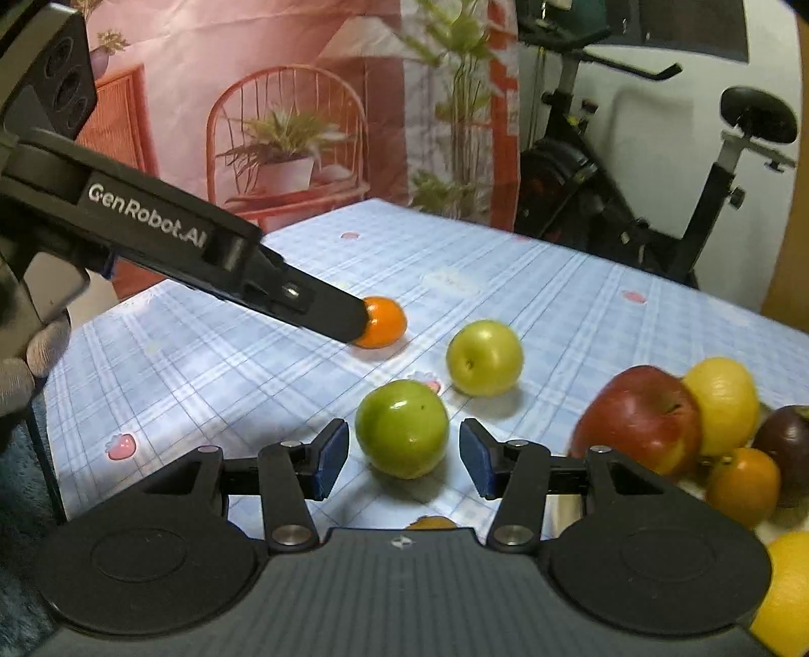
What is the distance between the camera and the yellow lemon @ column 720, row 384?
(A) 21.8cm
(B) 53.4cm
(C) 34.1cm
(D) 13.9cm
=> (D) 13.9cm
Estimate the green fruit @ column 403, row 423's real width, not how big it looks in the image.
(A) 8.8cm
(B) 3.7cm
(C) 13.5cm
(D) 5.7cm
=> (B) 3.7cm
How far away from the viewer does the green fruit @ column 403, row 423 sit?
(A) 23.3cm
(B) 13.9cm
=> (B) 13.9cm
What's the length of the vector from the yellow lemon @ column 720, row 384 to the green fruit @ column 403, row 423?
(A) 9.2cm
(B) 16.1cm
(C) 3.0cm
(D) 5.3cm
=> (B) 16.1cm
